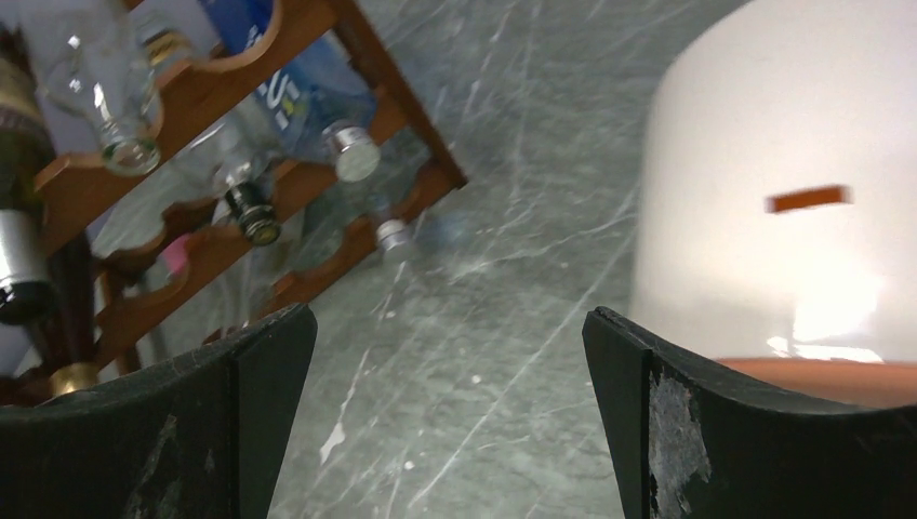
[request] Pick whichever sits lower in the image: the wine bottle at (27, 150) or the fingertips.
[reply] the fingertips
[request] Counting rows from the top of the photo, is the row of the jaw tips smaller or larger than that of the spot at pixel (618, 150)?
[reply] larger
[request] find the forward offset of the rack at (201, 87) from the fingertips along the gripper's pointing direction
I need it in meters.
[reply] 0.187 meters
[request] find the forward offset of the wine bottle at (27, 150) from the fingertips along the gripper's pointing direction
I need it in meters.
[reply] 0.164 meters
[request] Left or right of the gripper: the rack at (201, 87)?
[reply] left
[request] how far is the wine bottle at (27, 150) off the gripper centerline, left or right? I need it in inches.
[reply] left by 11.0 inches
